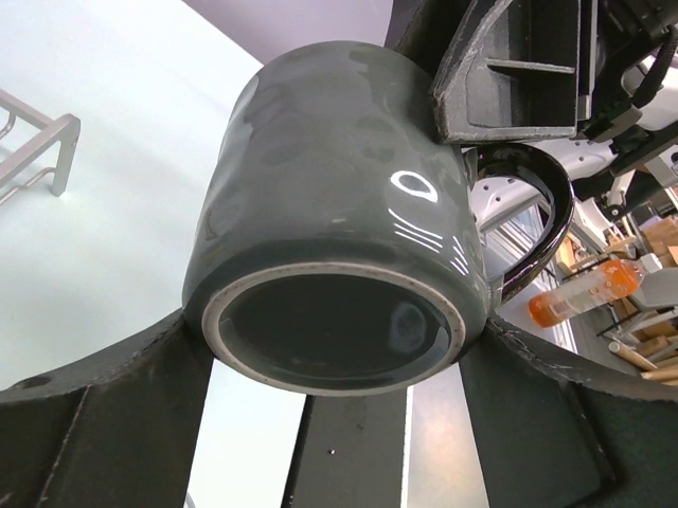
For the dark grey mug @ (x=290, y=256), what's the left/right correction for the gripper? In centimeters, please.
left 0.9
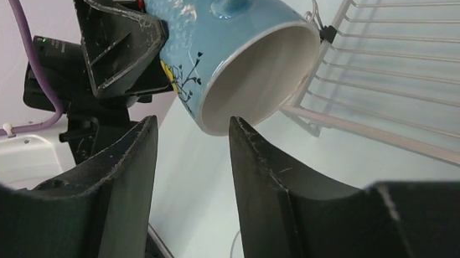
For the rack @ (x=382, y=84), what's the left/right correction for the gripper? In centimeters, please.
right 24.3
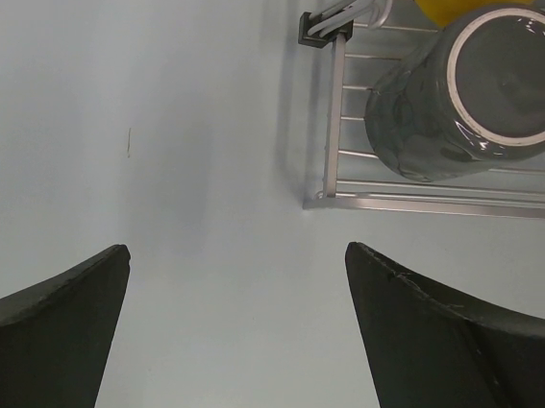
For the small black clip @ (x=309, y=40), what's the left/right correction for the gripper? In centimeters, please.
right 5.1
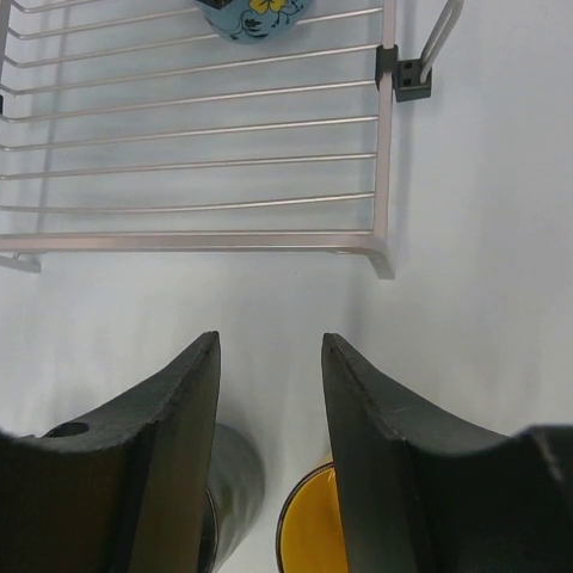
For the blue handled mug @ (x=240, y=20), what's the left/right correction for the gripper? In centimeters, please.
left 2.0
